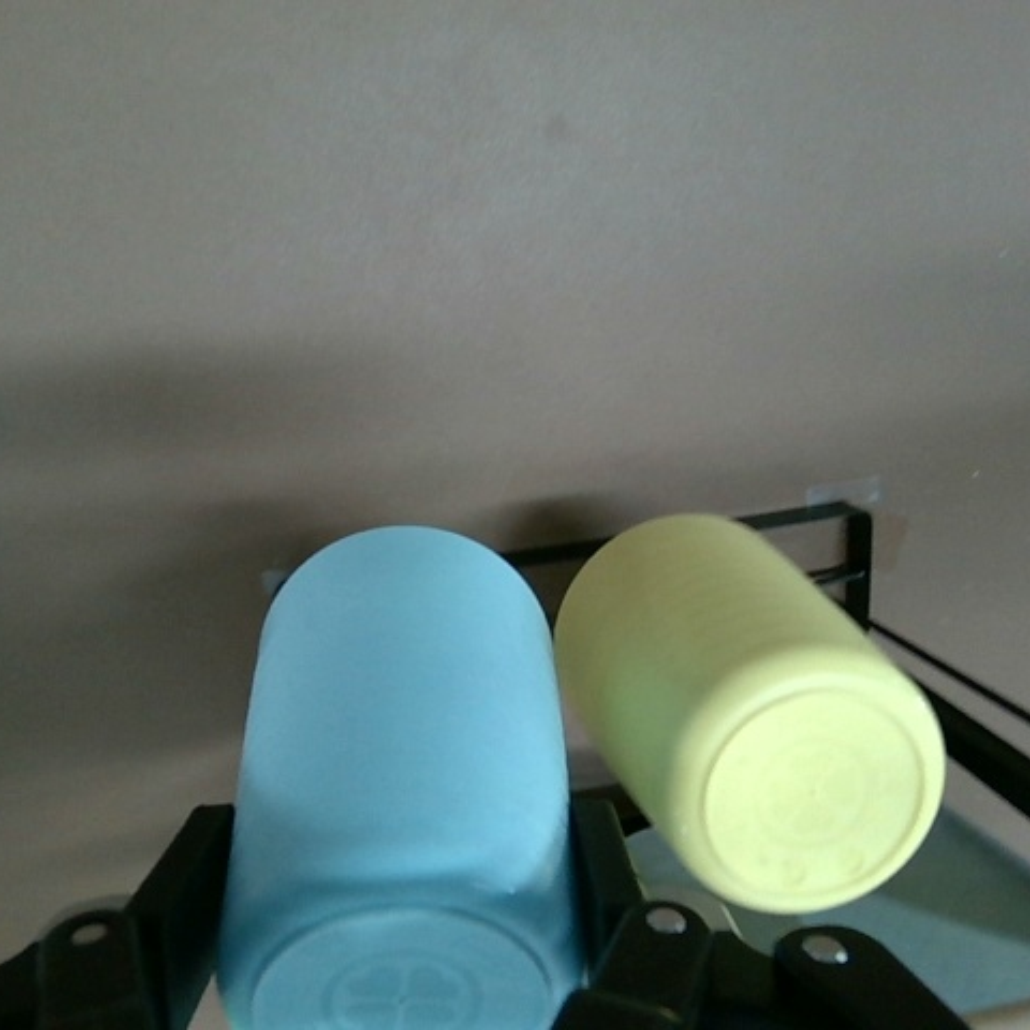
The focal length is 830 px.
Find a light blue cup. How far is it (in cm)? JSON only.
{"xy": [400, 889], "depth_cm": 11.7}
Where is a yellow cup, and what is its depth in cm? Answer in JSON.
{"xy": [743, 709], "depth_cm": 16.3}
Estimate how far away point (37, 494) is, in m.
0.278
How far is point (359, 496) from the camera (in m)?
0.298
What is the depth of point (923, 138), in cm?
29.7
